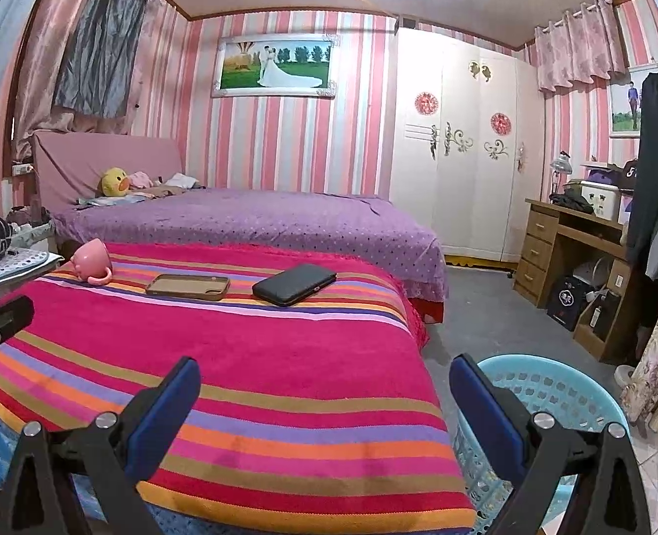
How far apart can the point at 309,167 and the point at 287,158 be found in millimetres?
241

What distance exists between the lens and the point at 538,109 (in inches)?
86.18

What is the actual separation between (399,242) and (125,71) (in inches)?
94.17

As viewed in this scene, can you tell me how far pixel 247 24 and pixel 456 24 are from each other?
7.583ft

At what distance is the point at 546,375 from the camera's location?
1.139 ft

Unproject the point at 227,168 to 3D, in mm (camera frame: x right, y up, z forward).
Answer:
(-1092, 1067, 3051)

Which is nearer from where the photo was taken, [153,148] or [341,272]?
[341,272]

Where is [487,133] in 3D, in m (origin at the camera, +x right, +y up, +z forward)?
(1.440, 1.215, 2.307)

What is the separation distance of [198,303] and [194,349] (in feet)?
0.42

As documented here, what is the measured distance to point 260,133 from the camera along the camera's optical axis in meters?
2.94

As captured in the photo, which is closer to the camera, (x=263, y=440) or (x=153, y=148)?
(x=263, y=440)

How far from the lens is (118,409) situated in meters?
0.22

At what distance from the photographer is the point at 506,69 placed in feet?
6.87

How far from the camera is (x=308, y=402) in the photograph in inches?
10.81

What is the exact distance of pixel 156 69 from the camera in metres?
2.22

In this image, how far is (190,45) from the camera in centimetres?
256.1

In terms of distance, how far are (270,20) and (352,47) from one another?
0.98 meters

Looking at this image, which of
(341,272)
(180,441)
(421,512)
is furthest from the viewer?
(341,272)

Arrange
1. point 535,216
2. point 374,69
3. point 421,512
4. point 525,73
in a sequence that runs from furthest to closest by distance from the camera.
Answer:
1. point 374,69
2. point 525,73
3. point 535,216
4. point 421,512

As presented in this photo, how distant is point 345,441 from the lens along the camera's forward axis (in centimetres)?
23.3

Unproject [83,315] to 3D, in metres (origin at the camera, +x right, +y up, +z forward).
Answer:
(-0.374, -0.074, 0.350)

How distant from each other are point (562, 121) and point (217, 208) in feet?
9.95

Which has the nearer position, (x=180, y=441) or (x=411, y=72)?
(x=180, y=441)
